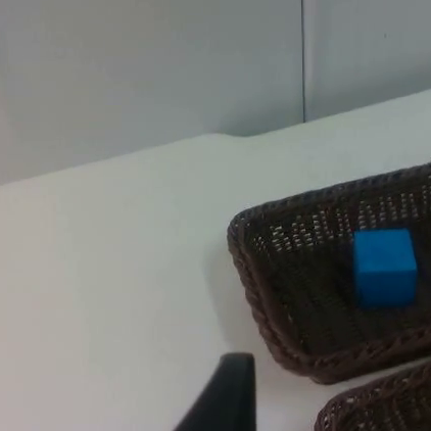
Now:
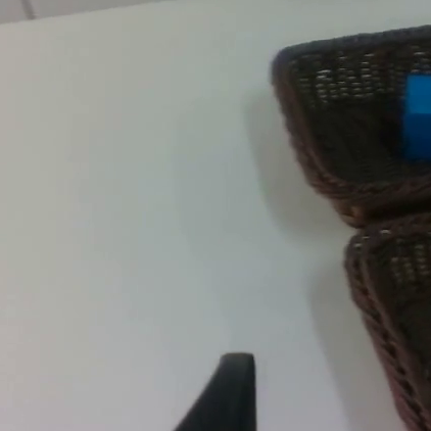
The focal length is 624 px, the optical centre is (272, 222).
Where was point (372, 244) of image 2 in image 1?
[339, 417]
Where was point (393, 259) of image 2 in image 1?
[361, 426]
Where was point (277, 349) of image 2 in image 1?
out of view
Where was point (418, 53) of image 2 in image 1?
[362, 202]
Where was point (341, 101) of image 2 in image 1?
[296, 251]
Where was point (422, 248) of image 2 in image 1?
[386, 410]
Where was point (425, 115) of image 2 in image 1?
[374, 272]
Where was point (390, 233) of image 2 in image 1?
[356, 402]
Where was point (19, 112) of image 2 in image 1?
out of view
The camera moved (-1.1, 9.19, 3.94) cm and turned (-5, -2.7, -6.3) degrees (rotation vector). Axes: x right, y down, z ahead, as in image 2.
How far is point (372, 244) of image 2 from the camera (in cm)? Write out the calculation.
In image 1: (339, 417)
Lens distortion: small
With the camera's turn undone = (339, 417) rotated by (5, 2.7, 6.3) degrees = (348, 367)
Disparity in y = 367 - 244 = 123 px
Pixels from centre = 367 - 222 = 145 px
Depth = (focal length * move down - pixels from centre * move ahead) / disparity = (624 * 9.19 - 145 * 3.94) / 123 = (5734.56 - 571.3) / 123 = 5163.26 / 123 = 42.0 cm
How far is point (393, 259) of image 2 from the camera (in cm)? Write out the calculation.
In image 1: (361, 426)
Lens distortion: small
With the camera's turn undone = (361, 426) rotated by (5, 2.7, 6.3) degrees = (369, 378)
Disparity in y = 378 - 259 = 119 px
Pixels from centre = 378 - 222 = 156 px
Depth = (focal length * move down - pixels from centre * move ahead) / disparity = (624 * 9.19 - 156 * 3.94) / 119 = (5734.56 - 614.64) / 119 = 5119.92 / 119 = 43.0 cm
